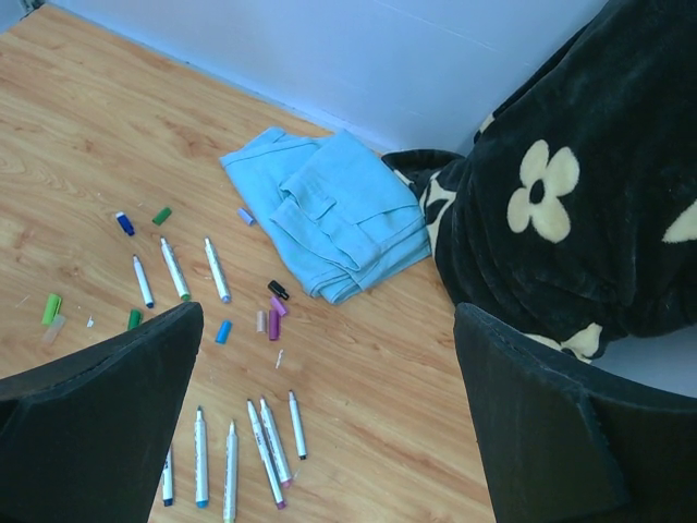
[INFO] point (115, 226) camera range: 62 cm.
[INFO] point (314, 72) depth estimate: 72 cm.
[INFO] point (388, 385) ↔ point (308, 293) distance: 17 cm.
